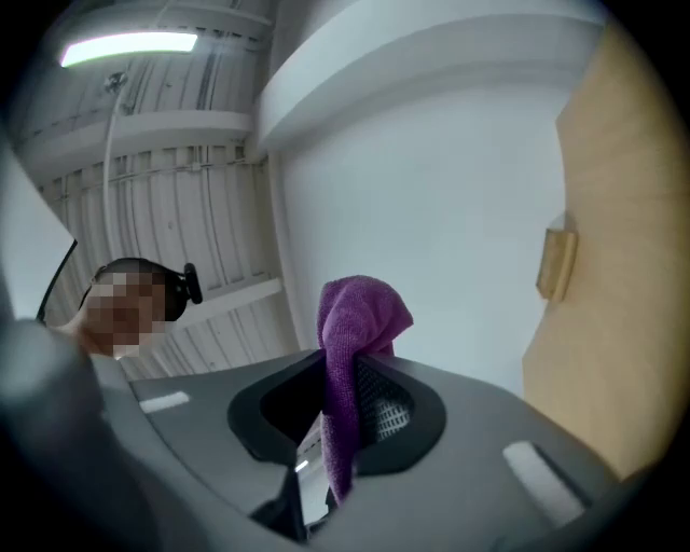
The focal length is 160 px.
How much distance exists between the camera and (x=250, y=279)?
157.7 cm

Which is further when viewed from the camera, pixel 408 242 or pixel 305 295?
pixel 305 295

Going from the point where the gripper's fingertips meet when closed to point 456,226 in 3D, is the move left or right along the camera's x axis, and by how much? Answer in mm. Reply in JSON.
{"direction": "right", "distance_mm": 457}

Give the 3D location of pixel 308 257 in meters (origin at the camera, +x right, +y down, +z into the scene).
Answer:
(-0.293, -0.110, 1.306)

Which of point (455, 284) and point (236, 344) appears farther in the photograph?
point (236, 344)

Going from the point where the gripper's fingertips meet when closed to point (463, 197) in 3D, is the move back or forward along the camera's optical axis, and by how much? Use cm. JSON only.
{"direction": "forward", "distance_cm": 41.6}

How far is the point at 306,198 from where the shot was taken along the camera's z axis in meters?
1.133

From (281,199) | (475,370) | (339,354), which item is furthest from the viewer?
(281,199)

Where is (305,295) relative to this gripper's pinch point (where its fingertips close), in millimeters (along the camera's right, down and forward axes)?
(-366, 188, 1412)

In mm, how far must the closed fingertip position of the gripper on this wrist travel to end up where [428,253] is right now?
705

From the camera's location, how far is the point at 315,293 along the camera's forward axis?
4.577ft

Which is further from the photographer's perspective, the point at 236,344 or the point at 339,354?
the point at 236,344

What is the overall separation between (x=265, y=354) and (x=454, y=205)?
2.338m

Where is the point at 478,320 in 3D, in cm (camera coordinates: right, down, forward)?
(59.4, 22.4, 59.2)

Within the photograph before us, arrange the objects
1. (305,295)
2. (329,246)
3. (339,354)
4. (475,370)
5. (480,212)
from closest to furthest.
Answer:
1. (339,354)
2. (480,212)
3. (475,370)
4. (329,246)
5. (305,295)

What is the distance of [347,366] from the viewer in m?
0.095

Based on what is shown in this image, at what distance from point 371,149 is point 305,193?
597mm

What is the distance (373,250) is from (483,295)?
574 mm

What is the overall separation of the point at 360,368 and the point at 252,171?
6.364 ft

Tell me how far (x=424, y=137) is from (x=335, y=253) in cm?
81.5

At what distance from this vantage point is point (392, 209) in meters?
0.738

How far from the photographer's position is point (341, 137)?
31.27 inches

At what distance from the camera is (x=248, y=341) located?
1.646 m

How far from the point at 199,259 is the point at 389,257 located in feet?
5.273

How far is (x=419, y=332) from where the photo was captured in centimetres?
81.5

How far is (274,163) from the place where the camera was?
3.922ft

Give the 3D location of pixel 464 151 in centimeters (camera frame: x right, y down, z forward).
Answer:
(45.7, -45.7, 45.8)
